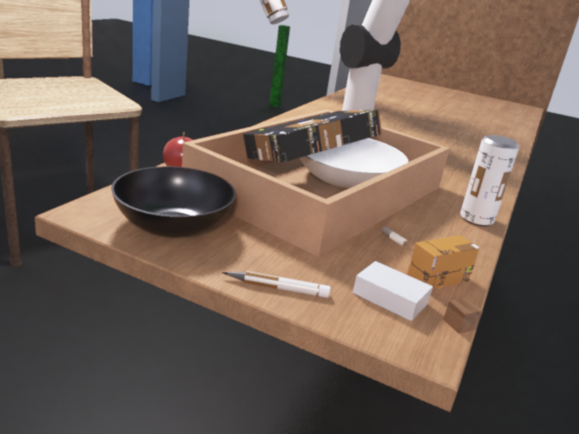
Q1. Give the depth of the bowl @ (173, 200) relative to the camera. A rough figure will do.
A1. 77 cm.

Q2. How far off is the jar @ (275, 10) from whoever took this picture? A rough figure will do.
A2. 142 cm.

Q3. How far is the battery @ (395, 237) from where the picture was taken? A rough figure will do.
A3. 77 cm.

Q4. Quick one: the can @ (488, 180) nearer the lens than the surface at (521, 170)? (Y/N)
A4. Y.

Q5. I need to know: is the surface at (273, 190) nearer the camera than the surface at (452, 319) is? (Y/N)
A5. N.

